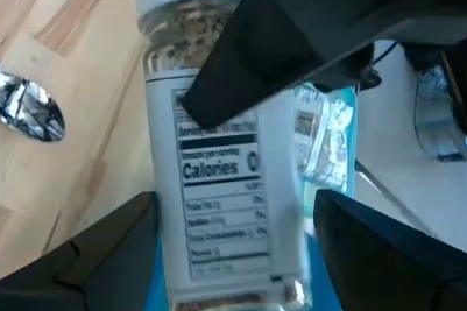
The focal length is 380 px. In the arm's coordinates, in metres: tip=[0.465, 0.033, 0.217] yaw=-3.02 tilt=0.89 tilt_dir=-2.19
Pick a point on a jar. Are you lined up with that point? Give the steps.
Jar: pixel (217, 202)
Where the gripper would land if it went straight down: (245, 212)
Offset right in the image ≈ -0.009 m
Offset up in the image ≈ 0.002 m
Image right, in the arm's axes = (cos(yaw), sin(yaw)) = (cos(-3.02), sin(-3.02)) = (-0.993, -0.121)
Image up, in the arm's axes = (-sin(yaw), cos(yaw)) = (0.121, -0.993)
Move = offset right × image right + offset up × image up = -0.009 × (-0.993, -0.121) + 0.002 × (0.121, -0.993) = (0.009, -0.001) m
Goal = tip + move = (0.465, 0.033) + (0.009, -0.001) = (0.474, 0.032) m
Length of the move = √(0.009² + (-0.001)²) = 0.009 m
Lined up (within 0.02 m)? 0.009 < 0.02, so yes
